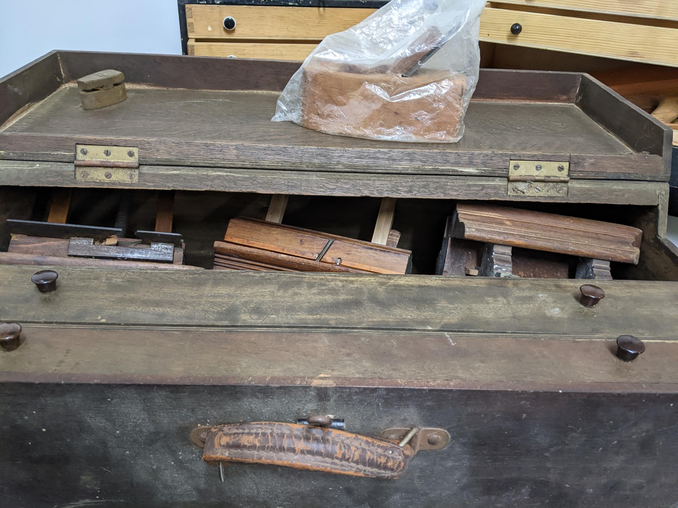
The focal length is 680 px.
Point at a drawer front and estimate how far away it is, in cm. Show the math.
Location: (271, 21)
Opposite edges: (187, 22), (374, 10)
Size in pixels = √((374 − 187)² + (22 − 10)²) = 187 px
True size ≈ 35.0 cm
Distance = focal length × true size / size in pixels = 680 × 35.0 / 187 = 127.3 cm
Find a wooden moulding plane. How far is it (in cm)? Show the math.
Location: (309, 246)
Opposite edges: (214, 243), (411, 252)
Size in pixels = √((411 − 214)² + (252 − 243)²) = 197 px
True size ≈ 25.0 cm
Distance = focal length × true size / size in pixels = 680 × 25.0 / 197 = 86.3 cm
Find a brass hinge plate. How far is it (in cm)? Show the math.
Location: (106, 156)
Opposite edges: (75, 155), (138, 157)
Size in pixels = √((138 − 75)² + (157 − 155)²) = 63 px
True size ≈ 7.3 cm
Distance = focal length × true size / size in pixels = 680 × 7.3 / 63 = 78.8 cm
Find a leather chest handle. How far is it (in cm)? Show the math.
Location: (306, 450)
Opposite edges: (205, 439), (410, 458)
Size in pixels = √((410 − 205)² + (458 − 439)²) = 206 px
True size ≈ 17.8 cm
Distance = focal length × true size / size in pixels = 680 × 17.8 / 206 = 58.8 cm
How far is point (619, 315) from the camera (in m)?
0.66
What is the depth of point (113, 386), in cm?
58.1
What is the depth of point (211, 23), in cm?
125.0
